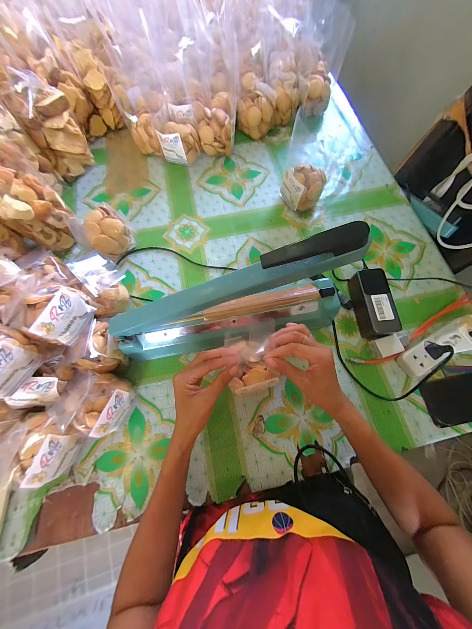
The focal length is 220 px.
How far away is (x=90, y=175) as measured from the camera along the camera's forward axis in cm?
57.2

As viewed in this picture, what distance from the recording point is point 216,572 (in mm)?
204

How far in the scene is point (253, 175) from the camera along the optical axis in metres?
0.571

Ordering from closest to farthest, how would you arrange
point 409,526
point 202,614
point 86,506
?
point 202,614, point 409,526, point 86,506

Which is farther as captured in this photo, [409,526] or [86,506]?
[86,506]

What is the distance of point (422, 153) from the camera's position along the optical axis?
20.99 inches

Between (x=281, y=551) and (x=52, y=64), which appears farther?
(x=52, y=64)

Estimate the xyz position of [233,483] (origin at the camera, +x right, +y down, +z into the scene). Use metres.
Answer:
(-0.004, 0.273, 0.355)

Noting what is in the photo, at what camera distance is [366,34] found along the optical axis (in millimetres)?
1068

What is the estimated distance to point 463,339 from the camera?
0.366m

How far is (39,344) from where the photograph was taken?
13.43 inches

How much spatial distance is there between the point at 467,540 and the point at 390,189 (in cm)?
66.2

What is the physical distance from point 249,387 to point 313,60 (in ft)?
2.875

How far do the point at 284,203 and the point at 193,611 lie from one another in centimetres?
64.6

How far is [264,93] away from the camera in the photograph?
1.814ft

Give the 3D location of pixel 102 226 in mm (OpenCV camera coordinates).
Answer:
(-262, -172, 431)

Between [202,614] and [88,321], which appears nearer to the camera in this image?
[202,614]

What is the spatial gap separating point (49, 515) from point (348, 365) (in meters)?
0.560

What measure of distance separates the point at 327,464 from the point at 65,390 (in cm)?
44.1

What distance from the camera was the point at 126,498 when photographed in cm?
35.0

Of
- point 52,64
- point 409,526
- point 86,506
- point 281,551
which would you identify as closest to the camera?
point 281,551

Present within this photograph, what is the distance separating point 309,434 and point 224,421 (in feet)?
0.482

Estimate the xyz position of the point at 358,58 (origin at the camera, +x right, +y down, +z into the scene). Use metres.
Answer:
(0.635, -1.323, 1.137)
